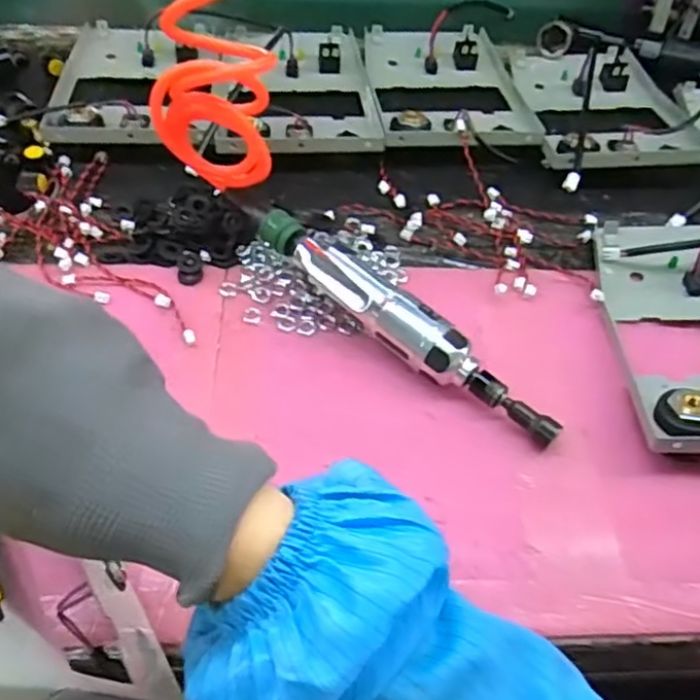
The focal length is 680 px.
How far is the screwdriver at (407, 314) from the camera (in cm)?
46.9
